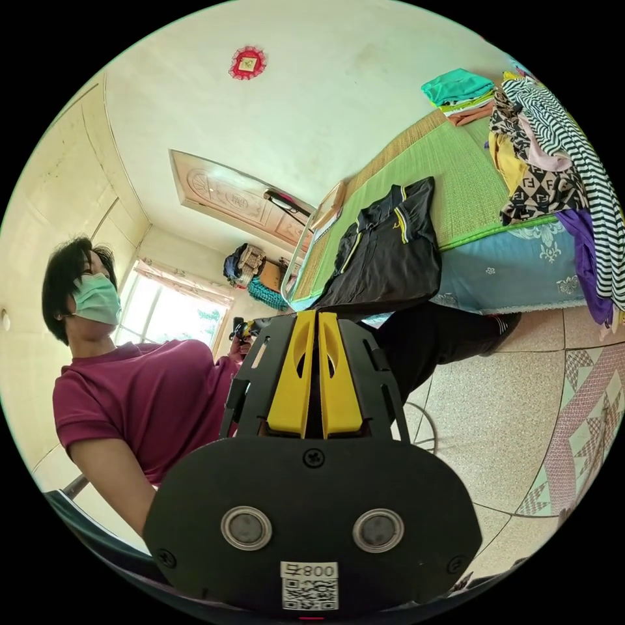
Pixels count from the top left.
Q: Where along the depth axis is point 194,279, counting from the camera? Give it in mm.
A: 2567 mm or so.
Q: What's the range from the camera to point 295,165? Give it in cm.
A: About 105.1 cm.
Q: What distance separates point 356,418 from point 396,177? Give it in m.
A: Around 0.870 m.
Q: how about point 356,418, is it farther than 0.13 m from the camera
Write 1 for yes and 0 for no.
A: 0
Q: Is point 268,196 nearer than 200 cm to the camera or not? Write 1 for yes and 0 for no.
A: 1
